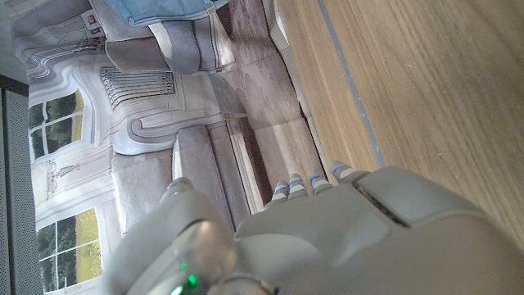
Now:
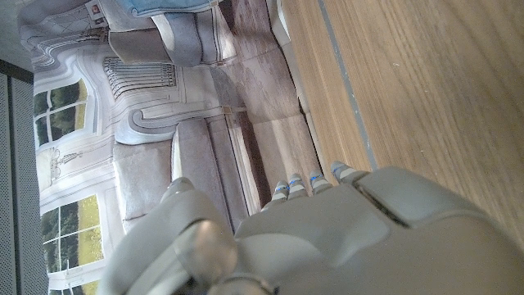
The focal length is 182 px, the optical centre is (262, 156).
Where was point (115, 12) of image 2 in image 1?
[111, 22]
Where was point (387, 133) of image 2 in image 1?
[399, 136]
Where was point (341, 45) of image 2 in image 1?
[346, 48]
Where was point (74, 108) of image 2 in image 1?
[70, 119]
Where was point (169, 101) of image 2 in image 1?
[169, 109]
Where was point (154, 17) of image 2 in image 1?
[151, 26]
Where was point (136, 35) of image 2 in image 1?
[133, 44]
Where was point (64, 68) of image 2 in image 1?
[60, 79]
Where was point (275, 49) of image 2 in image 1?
[274, 54]
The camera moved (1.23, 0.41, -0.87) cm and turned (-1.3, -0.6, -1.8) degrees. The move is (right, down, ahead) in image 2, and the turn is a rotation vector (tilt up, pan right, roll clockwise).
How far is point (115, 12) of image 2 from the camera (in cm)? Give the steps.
In image 1: (111, 22)
Lens distortion: small, but non-square pixels can throw off triangulation
Depth by eye ≈ 61.1 cm
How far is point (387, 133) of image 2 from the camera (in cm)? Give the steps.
In image 1: (399, 136)
Lens distortion: small
Corrected for the turn = (399, 136) rotated by (1.3, 0.6, 1.8) degrees = (403, 136)
Parallax in x = 403 - 387 = 16 px
Pixels from centre = 403 - 262 = 141 px
Depth = (focal length · move right - pixels from centre · move ahead) / parallax = (182 · 1.23 - 141 · (-0.87)) / 16 = (223.86 - (-122.67)) / 16 = 346.53 / 16 = 21.7 cm
